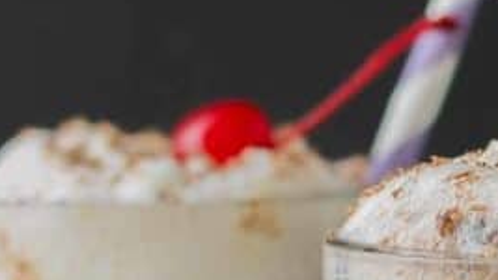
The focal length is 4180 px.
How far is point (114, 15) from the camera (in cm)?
90.4
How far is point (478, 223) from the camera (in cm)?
64.4
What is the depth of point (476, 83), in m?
0.90
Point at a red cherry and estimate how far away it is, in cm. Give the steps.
Position in the image: (256, 122)
Edges: (176, 155), (457, 21)
Apparent size = sqrt((457 - 176)**2 + (155 - 21)**2) = 311 px
Actual size ~ 5.7 cm
Depth = focal length * actual size / apparent size = 4180 * 5.7 / 311 = 76.6 cm
